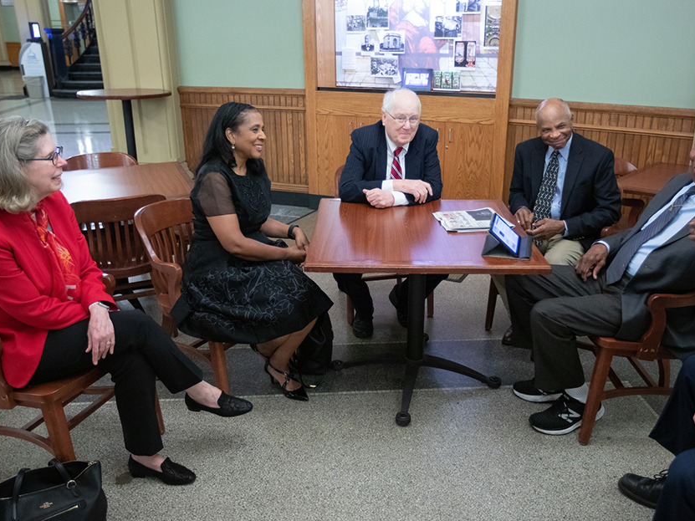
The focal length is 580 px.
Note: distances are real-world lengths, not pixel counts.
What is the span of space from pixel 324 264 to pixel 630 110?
353cm

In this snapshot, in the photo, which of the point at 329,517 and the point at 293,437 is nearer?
the point at 329,517

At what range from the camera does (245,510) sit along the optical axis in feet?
6.97

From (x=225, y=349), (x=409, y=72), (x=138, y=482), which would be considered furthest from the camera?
(x=409, y=72)

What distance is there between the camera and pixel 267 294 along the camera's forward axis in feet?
8.34

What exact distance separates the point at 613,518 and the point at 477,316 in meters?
1.72

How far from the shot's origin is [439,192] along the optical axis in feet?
10.6

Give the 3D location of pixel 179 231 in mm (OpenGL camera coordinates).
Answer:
(-834, 146, -2931)

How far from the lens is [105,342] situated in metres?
2.07

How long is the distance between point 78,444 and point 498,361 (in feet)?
6.73

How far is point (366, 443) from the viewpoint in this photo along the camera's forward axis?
2469mm

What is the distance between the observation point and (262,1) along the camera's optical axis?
5.46 metres

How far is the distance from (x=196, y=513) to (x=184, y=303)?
34.1 inches

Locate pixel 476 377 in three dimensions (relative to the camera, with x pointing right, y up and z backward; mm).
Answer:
(637, -579, -2852)

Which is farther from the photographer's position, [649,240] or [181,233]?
[181,233]

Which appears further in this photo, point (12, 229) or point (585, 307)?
point (585, 307)

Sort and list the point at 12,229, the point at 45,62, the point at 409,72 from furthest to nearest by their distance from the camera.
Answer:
the point at 45,62, the point at 409,72, the point at 12,229

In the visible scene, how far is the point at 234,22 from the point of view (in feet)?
18.4

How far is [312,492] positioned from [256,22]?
182 inches

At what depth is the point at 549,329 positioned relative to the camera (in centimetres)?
241

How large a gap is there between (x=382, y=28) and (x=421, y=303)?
3311 millimetres

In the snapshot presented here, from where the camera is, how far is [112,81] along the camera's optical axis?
5.87m

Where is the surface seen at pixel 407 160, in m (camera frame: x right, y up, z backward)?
(0.33, 0.55, -3.20)
